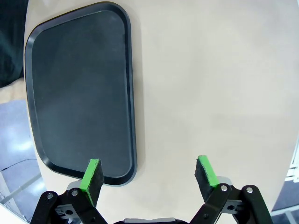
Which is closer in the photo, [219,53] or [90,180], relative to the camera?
[90,180]

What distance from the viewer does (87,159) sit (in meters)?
0.330

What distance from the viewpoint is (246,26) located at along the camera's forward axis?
208 millimetres

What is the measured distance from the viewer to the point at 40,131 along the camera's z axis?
1.146 ft

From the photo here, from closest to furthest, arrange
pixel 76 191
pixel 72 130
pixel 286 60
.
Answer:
pixel 76 191
pixel 286 60
pixel 72 130

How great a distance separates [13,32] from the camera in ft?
0.971

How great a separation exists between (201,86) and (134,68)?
11.0cm

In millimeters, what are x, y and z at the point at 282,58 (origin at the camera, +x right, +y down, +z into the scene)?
(220, -93, 204)

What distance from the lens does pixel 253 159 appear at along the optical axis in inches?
9.99

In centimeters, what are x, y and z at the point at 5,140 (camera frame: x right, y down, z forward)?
(-208.6, 36.8, 179.8)

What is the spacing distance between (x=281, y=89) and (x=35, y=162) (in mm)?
2267

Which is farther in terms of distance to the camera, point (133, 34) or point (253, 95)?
point (133, 34)

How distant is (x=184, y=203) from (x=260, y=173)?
0.163m

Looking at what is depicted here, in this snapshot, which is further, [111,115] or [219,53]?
[111,115]

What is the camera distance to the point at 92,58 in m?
0.277

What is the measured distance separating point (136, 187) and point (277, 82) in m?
0.328

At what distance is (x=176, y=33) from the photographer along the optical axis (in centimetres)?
23.8

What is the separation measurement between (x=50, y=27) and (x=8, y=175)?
309.4 cm

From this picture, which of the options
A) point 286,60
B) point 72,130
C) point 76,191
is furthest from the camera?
point 72,130

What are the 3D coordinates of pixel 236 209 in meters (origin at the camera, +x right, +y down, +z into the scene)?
(0.056, 0.060, 0.086)

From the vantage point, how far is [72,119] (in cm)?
31.6

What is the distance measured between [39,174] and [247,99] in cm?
212.5

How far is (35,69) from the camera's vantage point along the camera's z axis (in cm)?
31.4
